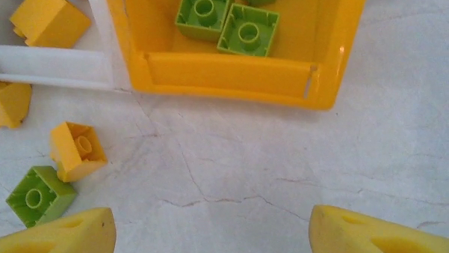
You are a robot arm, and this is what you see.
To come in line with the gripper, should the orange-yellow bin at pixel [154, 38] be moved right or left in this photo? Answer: Right
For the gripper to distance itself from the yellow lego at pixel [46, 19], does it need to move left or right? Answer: Right
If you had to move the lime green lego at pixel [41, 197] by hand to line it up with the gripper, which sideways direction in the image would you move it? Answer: Right
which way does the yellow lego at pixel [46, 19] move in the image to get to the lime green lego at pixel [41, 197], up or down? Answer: Down
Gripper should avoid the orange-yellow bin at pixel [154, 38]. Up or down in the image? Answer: Down
